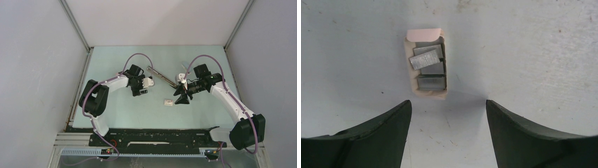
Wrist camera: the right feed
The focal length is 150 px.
How far does the small pink-white open box @ (428, 92) lie from the point of view of this shot in cm?
Answer:
14.8 cm
Which way is the small pink-white open box @ (428, 92) from the fingertips, left or right, and how far in cm?
Answer:
left by 2.0 cm
